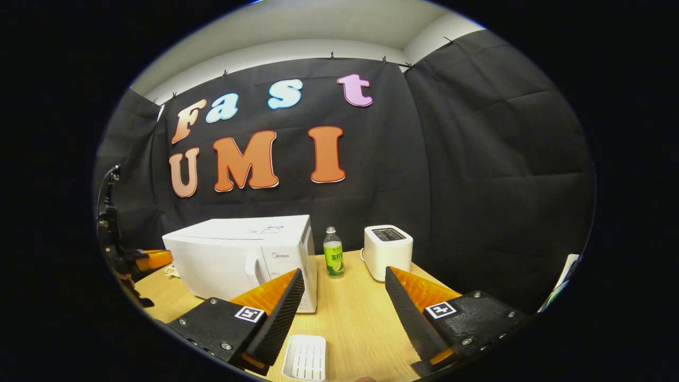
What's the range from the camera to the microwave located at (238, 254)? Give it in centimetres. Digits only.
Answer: 27.8
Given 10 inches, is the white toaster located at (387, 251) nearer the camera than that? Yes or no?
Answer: No
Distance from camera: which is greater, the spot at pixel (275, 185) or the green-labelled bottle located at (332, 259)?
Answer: spot at pixel (275, 185)
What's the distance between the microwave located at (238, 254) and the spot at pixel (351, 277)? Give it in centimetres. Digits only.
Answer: 38.8
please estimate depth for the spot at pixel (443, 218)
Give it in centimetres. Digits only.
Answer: 77.7
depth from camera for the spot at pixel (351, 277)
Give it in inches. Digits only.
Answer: 20.4
